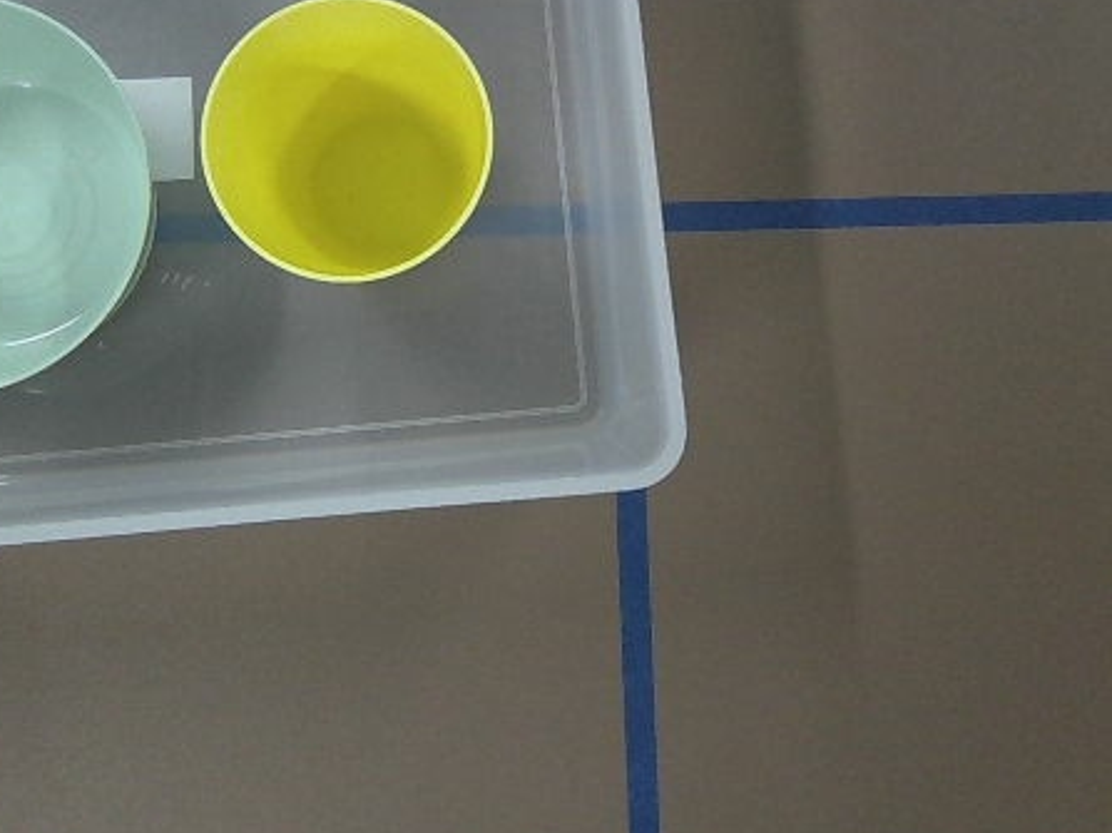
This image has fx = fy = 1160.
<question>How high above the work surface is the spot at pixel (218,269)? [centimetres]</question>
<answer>About 0.0 cm.</answer>
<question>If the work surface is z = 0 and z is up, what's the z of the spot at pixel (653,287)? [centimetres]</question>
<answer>About 9.8 cm.</answer>
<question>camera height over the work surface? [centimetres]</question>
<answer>About 38.4 cm.</answer>
